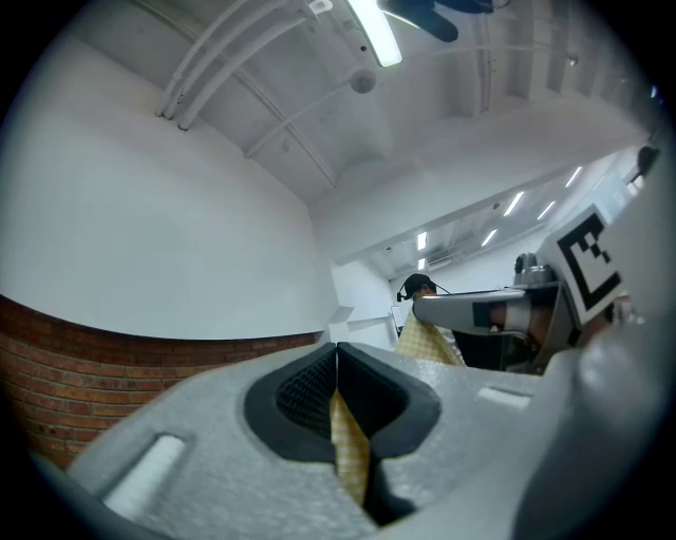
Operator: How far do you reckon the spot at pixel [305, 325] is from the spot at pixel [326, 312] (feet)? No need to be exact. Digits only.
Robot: 1
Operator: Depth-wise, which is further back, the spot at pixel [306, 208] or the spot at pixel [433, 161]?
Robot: spot at pixel [306, 208]
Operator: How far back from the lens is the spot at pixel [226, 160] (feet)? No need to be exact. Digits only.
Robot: 3
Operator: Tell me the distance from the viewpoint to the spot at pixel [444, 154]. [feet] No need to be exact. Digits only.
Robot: 5
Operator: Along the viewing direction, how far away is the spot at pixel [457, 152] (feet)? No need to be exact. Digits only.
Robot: 4
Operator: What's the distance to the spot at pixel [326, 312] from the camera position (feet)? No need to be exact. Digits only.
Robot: 5
